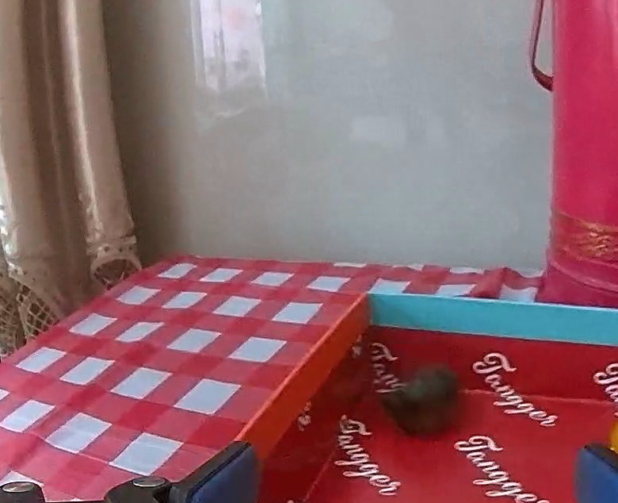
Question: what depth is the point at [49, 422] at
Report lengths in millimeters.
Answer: 328 millimeters

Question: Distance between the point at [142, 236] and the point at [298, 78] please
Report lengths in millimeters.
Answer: 276 millimeters

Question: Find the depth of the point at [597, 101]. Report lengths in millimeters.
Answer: 331 millimeters

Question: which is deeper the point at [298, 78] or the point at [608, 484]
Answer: the point at [298, 78]

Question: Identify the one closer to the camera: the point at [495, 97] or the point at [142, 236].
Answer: the point at [495, 97]

